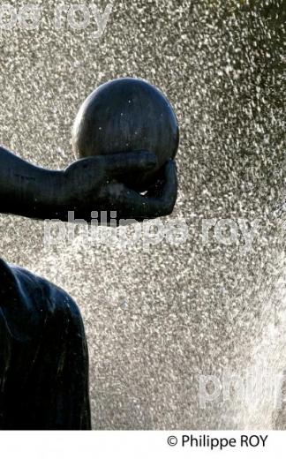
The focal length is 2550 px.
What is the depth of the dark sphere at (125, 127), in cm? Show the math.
Endpoints: (81, 105), (175, 157)
Real size ~ 24.4 cm
Size in the image = sqrt((175 - 81)**2 + (157 - 105)**2) = 107 px
Distance from the camera = focal length * real size / size in the image = 2550 * 24.4 / 107 = 581.5 cm
